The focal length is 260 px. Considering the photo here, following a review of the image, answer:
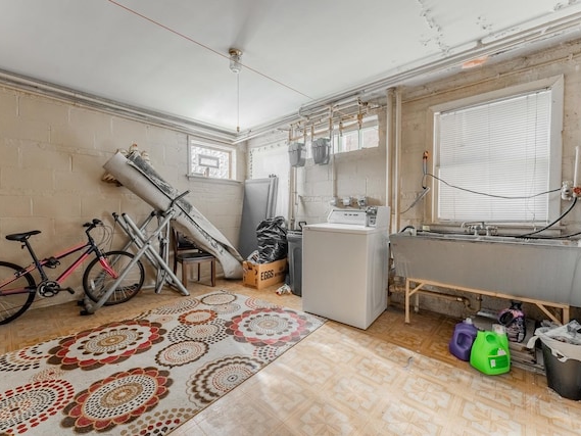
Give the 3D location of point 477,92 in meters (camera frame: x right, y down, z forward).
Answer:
(1.90, -1.28, 2.71)

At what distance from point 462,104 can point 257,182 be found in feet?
10.4

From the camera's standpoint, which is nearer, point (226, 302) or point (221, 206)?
point (226, 302)

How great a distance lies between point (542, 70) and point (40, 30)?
429cm

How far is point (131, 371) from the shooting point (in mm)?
1844

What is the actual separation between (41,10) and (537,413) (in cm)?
417

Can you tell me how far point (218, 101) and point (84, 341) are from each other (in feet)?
9.89

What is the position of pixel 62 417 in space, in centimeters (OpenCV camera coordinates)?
(-129, 112, 143)

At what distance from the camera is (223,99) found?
3374 mm

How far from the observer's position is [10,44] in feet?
7.18

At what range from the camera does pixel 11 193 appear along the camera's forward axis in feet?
9.13

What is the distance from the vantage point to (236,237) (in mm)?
4957

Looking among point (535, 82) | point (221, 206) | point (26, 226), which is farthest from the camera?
point (221, 206)

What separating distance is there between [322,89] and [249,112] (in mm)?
1189

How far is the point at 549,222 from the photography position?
2.39 m

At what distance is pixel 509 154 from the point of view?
8.48 feet

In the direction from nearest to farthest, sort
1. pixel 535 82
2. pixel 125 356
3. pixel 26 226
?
pixel 125 356, pixel 535 82, pixel 26 226

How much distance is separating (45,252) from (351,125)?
4.15 metres

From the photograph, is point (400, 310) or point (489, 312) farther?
point (400, 310)

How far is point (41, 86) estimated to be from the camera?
9.10 ft

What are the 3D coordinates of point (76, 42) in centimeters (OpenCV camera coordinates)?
(-184, -150, 217)

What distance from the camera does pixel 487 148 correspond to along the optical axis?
269cm
